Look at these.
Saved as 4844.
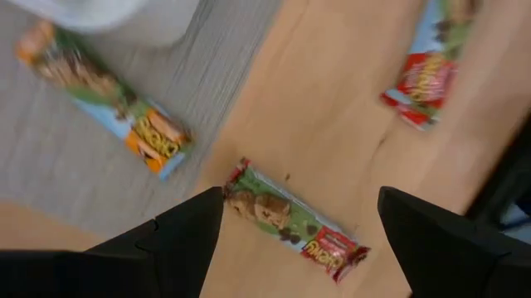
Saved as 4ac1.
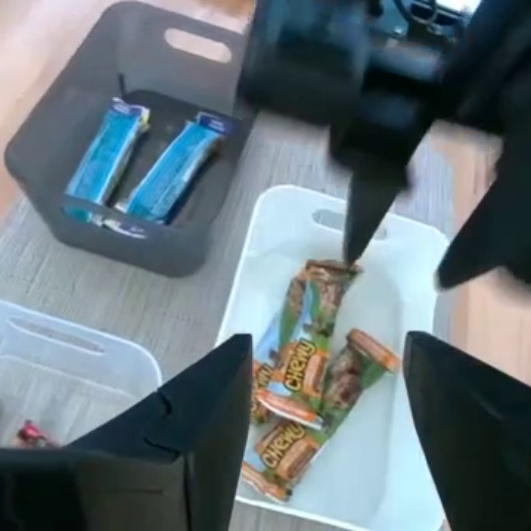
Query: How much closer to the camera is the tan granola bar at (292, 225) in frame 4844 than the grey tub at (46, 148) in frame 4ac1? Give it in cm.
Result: 14.5 centimeters
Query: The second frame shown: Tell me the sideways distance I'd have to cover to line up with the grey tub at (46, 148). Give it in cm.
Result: 16.7 centimeters left
